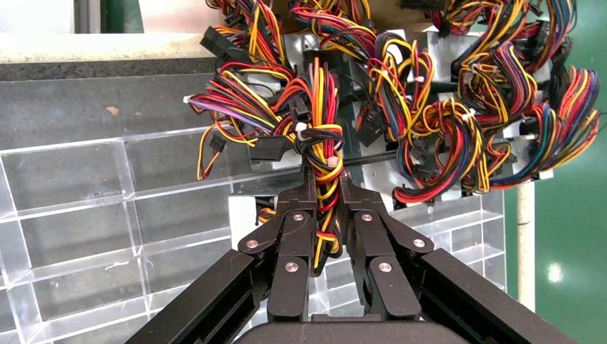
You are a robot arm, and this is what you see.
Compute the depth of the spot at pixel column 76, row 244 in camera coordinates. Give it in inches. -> about 15.9 inches
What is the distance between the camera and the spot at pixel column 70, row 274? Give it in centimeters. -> about 40.5 centimeters
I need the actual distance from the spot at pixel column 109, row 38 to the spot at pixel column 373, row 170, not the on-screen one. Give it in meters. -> about 0.334 meters
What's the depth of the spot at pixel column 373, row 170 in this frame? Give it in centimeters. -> about 38.0 centimeters
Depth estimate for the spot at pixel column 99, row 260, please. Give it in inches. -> about 16.4 inches
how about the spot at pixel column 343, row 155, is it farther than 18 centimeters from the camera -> yes
